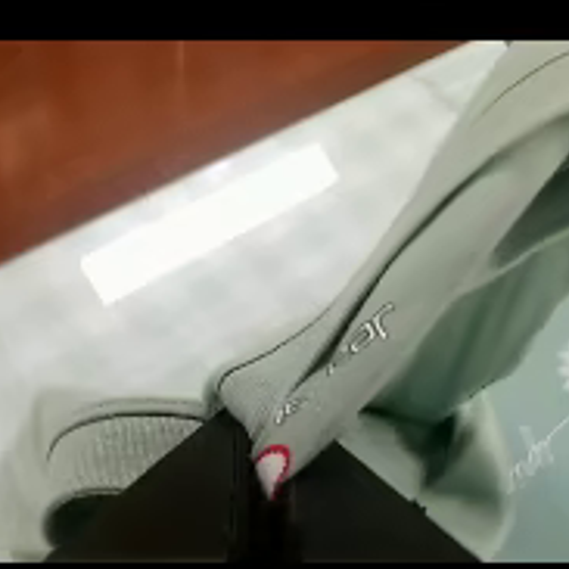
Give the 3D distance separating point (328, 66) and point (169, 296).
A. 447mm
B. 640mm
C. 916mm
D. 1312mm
A
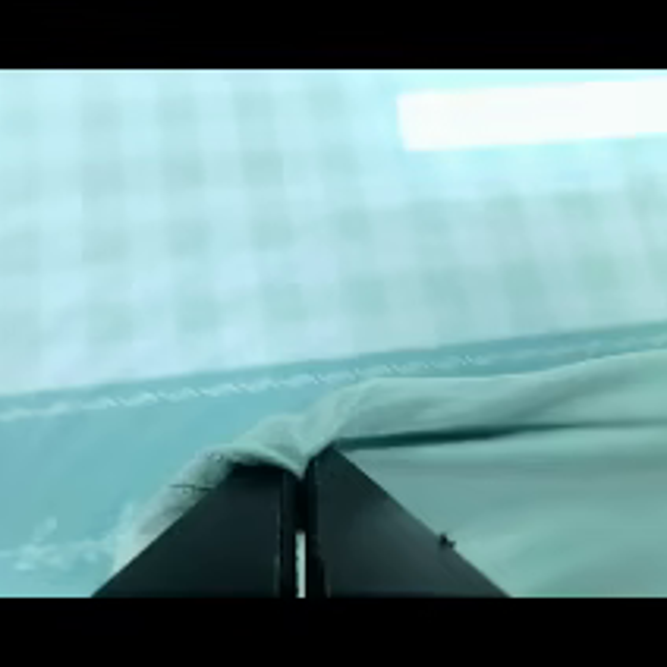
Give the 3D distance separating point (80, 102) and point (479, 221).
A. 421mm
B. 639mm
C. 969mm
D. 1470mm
A
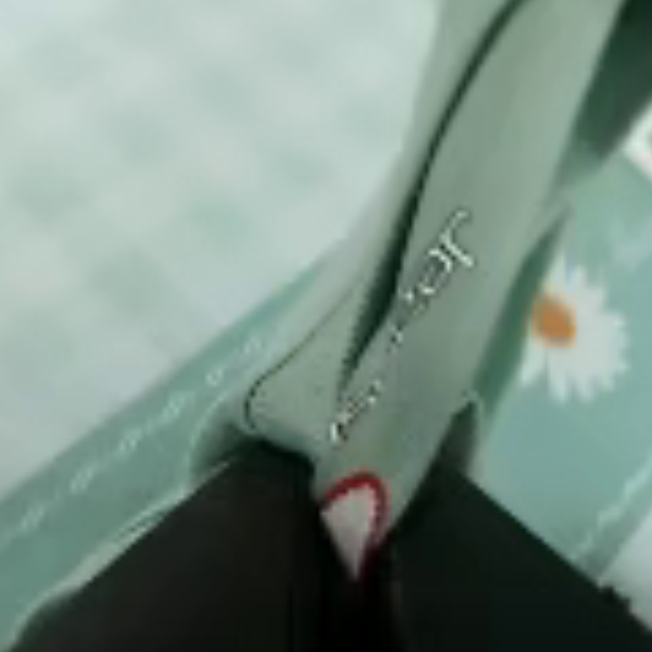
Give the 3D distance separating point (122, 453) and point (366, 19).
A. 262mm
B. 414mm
B
